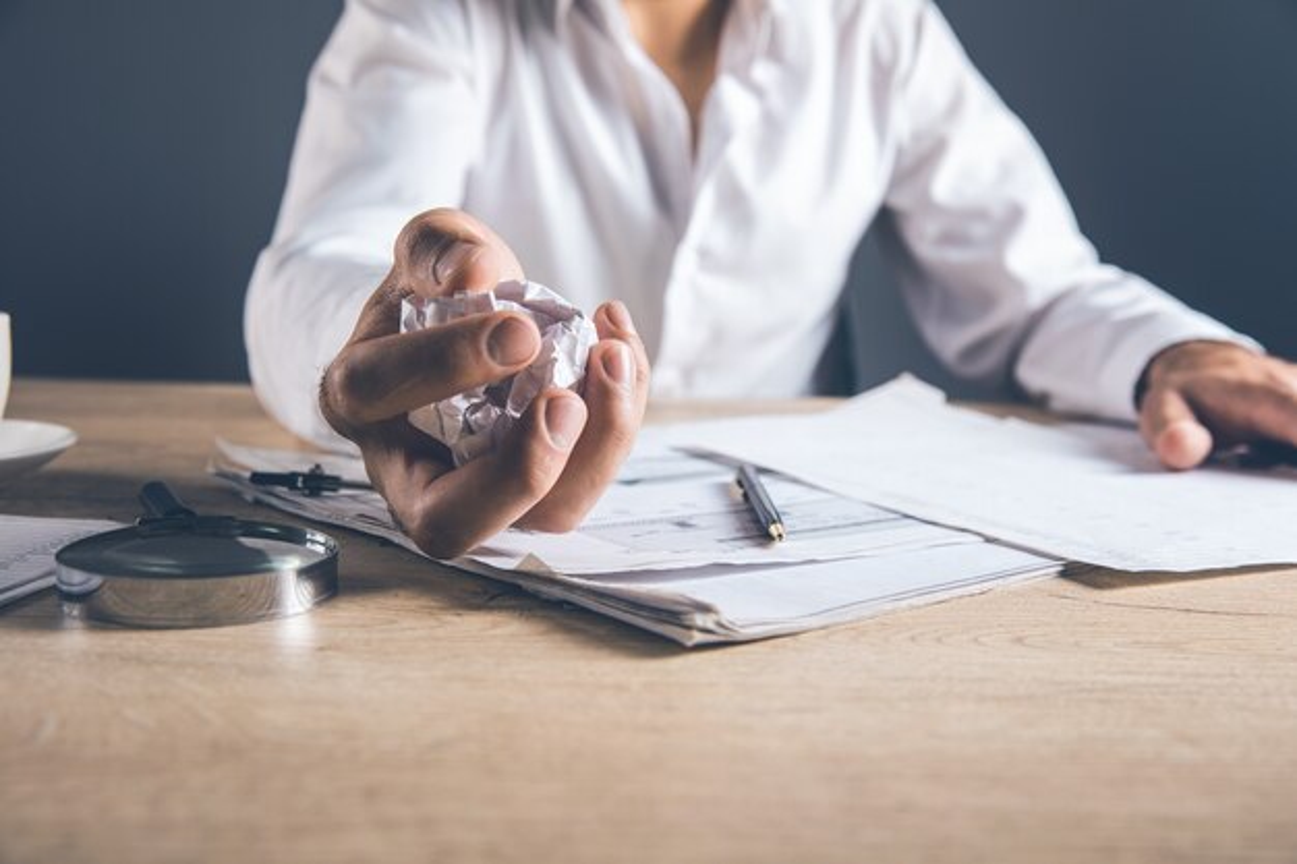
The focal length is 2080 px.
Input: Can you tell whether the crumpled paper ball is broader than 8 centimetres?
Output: No.
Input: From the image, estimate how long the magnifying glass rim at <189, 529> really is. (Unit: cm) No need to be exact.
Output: Roughly 9 centimetres at its longest.
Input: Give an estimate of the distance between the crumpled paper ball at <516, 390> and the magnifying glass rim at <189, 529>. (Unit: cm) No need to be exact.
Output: 12 centimetres
